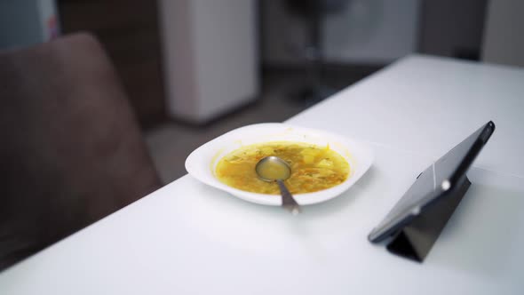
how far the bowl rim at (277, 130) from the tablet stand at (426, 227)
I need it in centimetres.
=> Straight line: 25.5 centimetres.
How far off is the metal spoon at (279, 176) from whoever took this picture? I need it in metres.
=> Looks like 0.864 metres.
